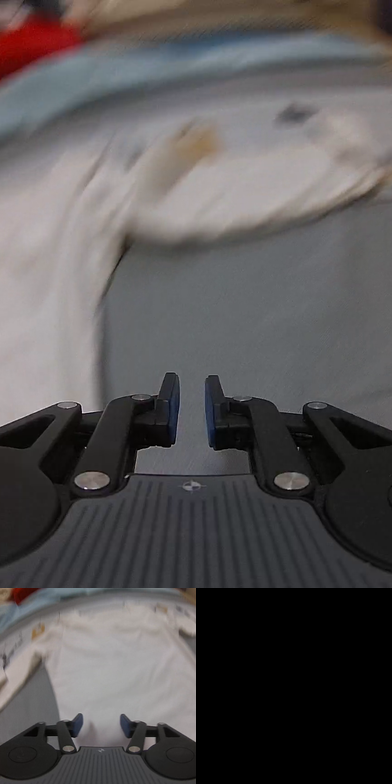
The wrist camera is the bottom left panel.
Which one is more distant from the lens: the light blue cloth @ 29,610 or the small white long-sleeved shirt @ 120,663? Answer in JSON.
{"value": "light blue cloth"}
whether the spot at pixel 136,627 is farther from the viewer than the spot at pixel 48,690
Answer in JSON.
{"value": true}
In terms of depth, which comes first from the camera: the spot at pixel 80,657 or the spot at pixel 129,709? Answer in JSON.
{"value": "spot at pixel 129,709"}
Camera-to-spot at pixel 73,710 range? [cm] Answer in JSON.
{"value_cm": 23}
